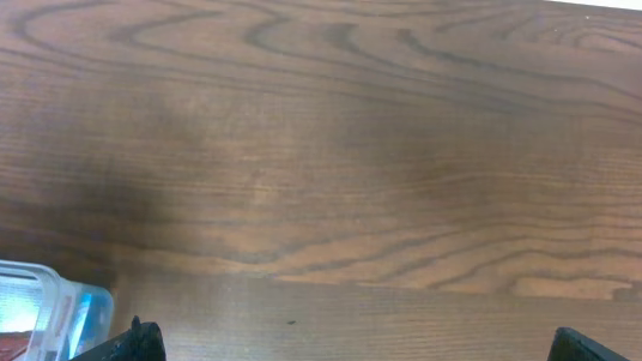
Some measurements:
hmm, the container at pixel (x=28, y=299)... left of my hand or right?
Left.
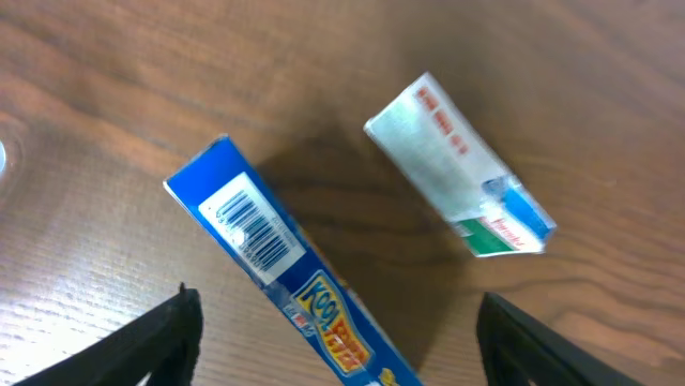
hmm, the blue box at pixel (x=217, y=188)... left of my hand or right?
Left.
